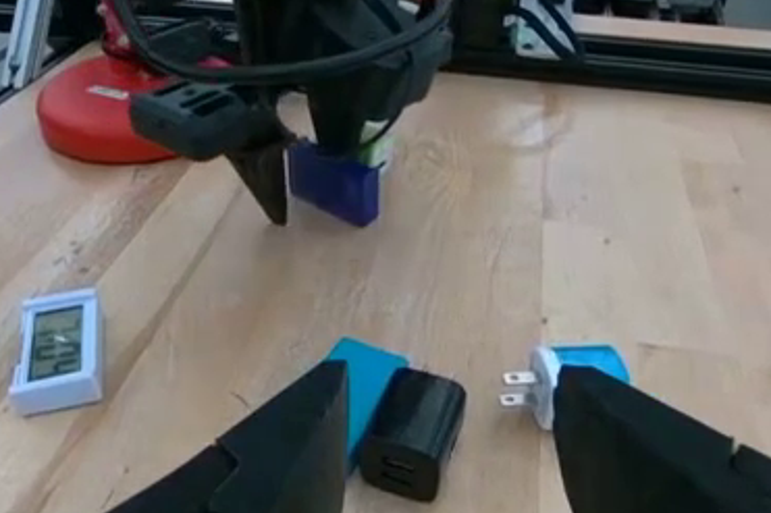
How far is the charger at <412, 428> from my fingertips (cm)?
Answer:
14.8 cm.
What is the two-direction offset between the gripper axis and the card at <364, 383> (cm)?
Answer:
1.9 cm left, then 8.7 cm down.
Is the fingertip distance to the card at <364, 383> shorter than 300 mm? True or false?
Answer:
True.
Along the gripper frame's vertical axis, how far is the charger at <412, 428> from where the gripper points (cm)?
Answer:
8.6 cm down.
